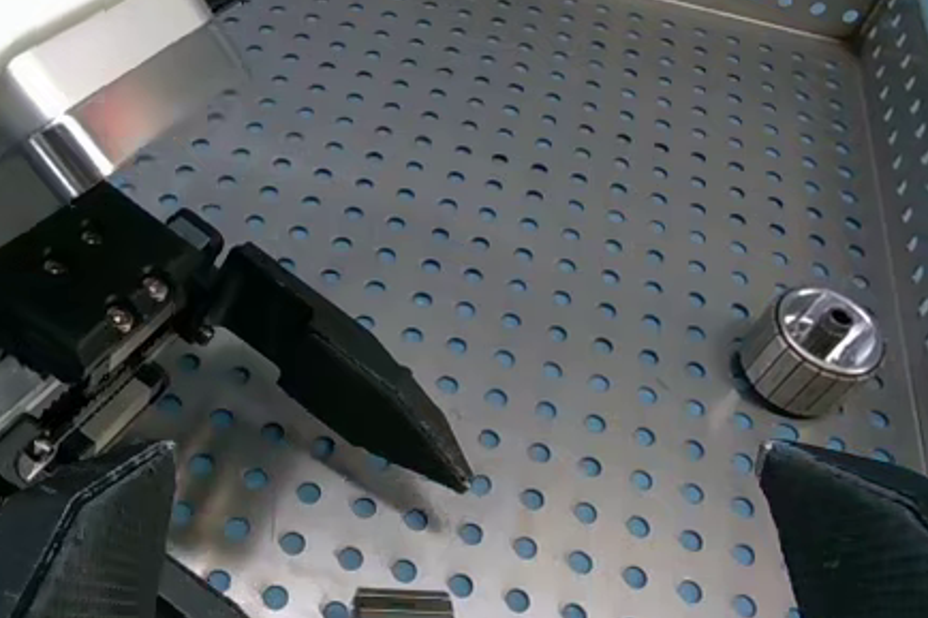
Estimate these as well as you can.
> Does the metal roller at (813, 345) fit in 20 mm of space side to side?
no
